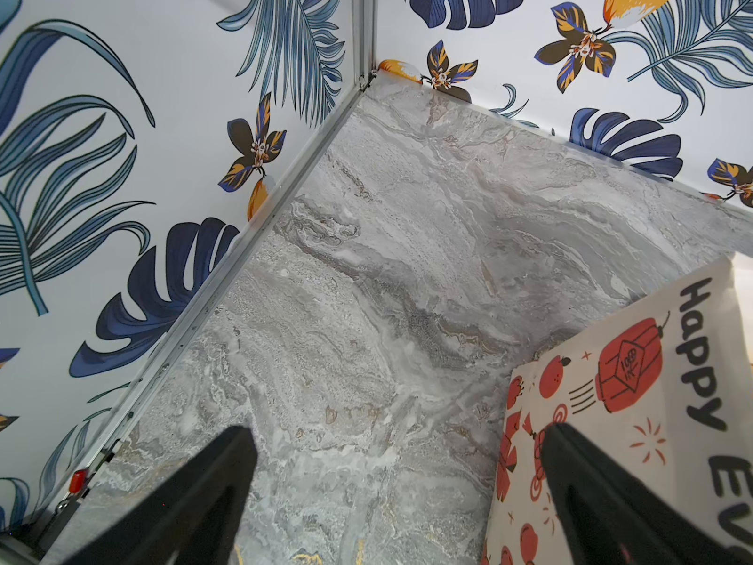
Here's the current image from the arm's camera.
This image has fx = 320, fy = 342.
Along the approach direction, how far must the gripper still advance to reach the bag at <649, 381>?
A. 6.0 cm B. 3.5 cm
A.
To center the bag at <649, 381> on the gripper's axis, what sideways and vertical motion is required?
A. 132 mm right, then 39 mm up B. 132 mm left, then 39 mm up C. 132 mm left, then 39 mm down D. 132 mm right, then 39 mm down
D.
